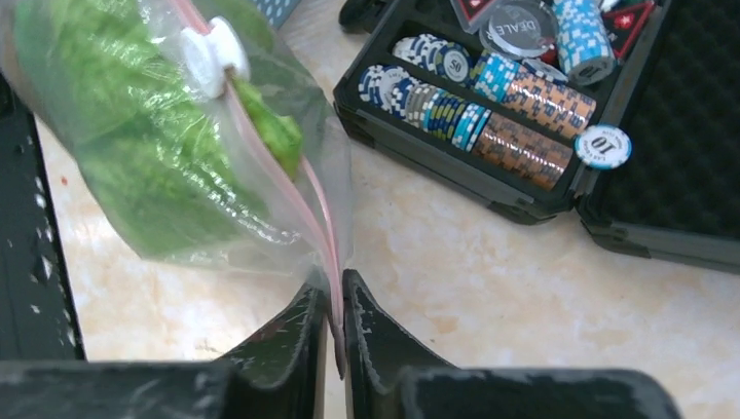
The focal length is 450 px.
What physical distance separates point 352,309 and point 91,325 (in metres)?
0.331

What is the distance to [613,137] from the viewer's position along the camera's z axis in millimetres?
360

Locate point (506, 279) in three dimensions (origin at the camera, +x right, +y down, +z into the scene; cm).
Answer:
(11.4, 6.0, 37.9)

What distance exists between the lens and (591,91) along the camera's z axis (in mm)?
384

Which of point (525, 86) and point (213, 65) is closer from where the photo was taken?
point (213, 65)

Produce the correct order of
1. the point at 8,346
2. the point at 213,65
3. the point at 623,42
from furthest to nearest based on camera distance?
the point at 623,42 → the point at 8,346 → the point at 213,65

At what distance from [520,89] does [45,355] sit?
43.3 cm

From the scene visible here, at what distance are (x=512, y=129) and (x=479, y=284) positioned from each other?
0.423 ft

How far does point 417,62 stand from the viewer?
386 millimetres

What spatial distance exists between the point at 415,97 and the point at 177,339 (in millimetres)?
272

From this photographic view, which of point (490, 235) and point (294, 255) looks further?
point (490, 235)

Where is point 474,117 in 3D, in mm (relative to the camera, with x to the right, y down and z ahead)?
(80, -71, 349)

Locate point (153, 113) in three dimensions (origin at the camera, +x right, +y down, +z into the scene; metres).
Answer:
(-0.055, -0.024, 0.111)

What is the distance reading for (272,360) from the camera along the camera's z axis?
0.077 metres

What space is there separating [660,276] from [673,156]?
0.354ft

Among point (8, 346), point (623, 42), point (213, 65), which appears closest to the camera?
point (213, 65)

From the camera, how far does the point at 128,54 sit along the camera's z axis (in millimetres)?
109

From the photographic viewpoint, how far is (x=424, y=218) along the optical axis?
0.393 meters

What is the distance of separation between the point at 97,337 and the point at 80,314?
0.96 inches

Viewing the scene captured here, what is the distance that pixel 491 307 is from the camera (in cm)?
37.1

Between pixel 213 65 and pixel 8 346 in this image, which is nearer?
pixel 213 65

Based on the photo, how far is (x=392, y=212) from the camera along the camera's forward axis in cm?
39.3

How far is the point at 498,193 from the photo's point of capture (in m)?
0.363
